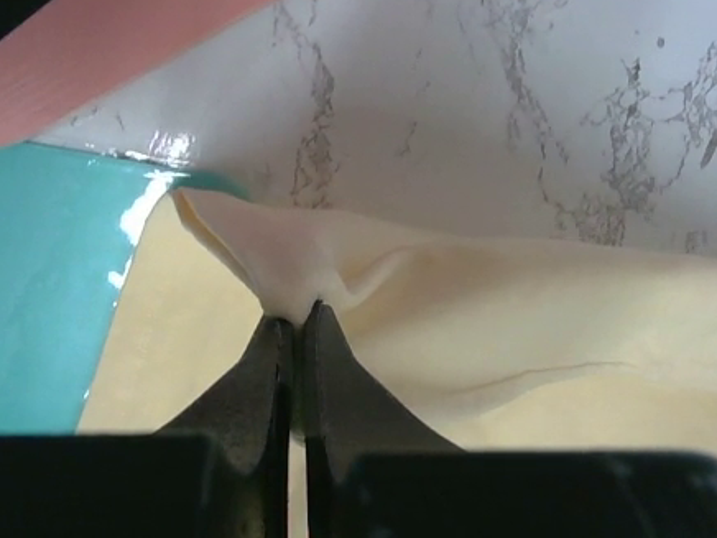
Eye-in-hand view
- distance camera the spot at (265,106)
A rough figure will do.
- I'd say 30 cm.
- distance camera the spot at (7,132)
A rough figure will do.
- I'd say 28 cm.
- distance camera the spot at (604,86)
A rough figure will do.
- I'd say 32 cm.
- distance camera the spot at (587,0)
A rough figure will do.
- I'd say 31 cm.
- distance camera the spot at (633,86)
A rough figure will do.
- I'd say 33 cm.
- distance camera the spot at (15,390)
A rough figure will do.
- I'd say 32 cm.
